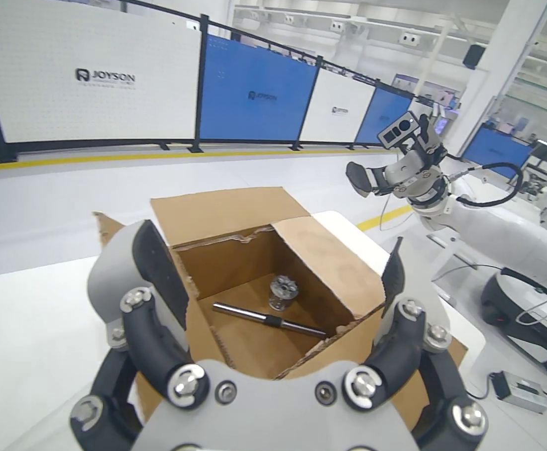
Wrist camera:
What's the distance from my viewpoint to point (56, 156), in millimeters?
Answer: I'd estimate 1785 mm.
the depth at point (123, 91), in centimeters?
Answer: It's 180.4 cm away.
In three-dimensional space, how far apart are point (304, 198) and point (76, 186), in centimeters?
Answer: Close to 178.4 cm.
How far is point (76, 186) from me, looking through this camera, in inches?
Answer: 62.5 in from the camera.
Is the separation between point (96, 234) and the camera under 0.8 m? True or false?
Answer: false
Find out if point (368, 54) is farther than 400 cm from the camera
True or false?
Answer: true
